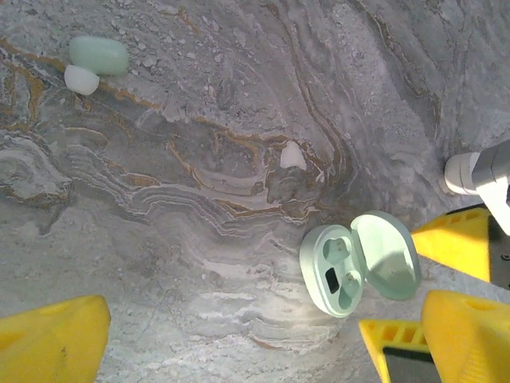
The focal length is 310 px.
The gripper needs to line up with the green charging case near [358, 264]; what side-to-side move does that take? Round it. From here, 6 centimetres to the right.
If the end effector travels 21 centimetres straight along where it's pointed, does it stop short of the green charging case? No.
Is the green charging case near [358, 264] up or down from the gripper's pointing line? Go down.
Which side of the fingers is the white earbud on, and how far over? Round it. Around 7 centimetres to the left.
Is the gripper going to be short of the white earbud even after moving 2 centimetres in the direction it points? Yes.
